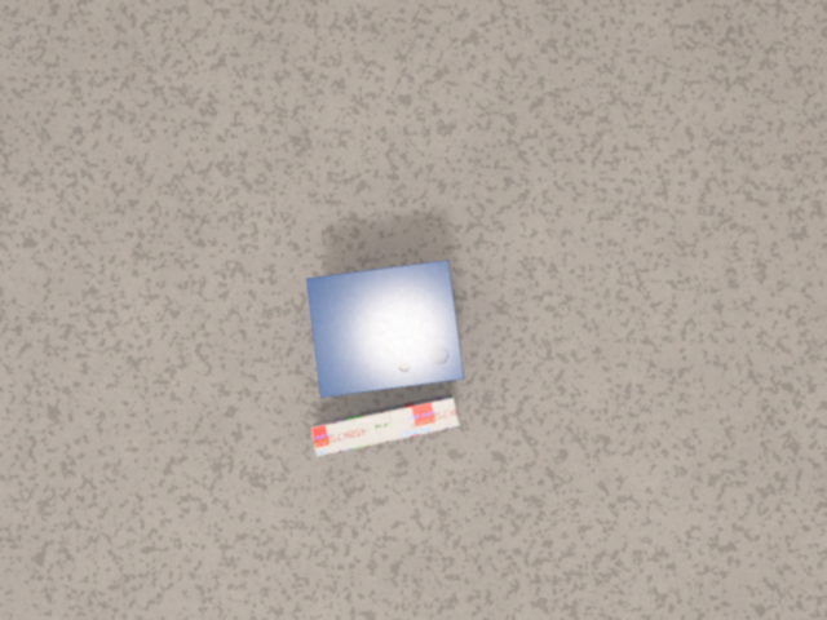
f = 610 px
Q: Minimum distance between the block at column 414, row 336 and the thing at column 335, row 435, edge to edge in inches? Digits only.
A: 0.6
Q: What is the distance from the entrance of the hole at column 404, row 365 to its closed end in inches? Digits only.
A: 0.5
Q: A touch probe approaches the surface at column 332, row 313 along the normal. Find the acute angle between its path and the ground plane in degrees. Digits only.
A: 90
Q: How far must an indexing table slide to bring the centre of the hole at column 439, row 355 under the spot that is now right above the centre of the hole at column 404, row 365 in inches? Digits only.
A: 0.8
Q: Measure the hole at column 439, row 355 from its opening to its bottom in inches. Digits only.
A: 0.2
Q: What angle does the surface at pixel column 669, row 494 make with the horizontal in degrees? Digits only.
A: 0
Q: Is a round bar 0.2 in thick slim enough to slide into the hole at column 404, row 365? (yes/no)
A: yes
